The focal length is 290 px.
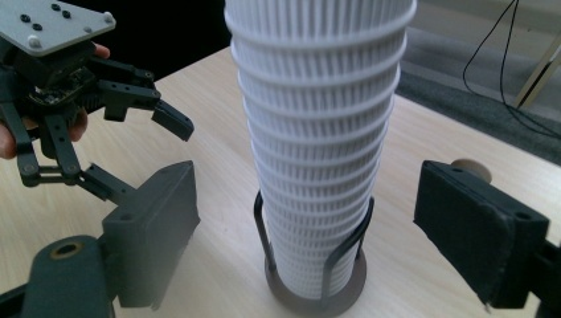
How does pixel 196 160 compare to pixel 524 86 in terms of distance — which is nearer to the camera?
pixel 196 160

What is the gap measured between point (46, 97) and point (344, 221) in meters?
0.226

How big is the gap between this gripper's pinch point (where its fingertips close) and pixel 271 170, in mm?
46

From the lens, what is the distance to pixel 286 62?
0.106 metres

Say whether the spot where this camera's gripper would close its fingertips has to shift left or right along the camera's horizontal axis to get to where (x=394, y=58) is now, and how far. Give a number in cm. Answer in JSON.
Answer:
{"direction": "right", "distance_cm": 3.7}

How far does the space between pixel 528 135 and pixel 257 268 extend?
150.2cm

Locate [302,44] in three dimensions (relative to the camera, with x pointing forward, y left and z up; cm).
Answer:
(9.9, -0.8, 3.9)

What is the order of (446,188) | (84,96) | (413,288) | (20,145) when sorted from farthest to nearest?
1. (413,288)
2. (84,96)
3. (20,145)
4. (446,188)

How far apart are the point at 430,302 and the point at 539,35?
148.0 cm

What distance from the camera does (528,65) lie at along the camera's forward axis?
1.304 metres

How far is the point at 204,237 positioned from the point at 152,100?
0.570 feet

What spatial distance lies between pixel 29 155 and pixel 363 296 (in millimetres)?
304

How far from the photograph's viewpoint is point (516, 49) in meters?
1.297

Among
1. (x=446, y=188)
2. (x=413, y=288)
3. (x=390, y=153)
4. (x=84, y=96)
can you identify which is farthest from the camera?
(x=390, y=153)

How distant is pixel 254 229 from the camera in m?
0.349

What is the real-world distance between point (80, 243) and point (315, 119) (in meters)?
0.088

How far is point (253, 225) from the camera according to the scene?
35.3 cm

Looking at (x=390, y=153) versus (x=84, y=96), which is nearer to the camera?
(x=84, y=96)

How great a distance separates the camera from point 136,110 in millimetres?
528

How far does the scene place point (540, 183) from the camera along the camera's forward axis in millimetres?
359

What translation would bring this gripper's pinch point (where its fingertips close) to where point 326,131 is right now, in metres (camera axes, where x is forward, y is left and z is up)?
(0.013, -0.011, 0.018)

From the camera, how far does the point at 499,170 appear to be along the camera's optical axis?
37.7 centimetres

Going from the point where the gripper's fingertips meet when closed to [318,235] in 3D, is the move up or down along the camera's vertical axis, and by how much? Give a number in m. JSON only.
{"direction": "down", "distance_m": 0.043}

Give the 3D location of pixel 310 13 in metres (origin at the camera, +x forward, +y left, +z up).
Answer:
(0.092, -0.010, 0.046)

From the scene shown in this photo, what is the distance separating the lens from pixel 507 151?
39.5 centimetres

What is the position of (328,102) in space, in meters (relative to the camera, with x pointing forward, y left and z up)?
(0.114, -0.019, 0.022)
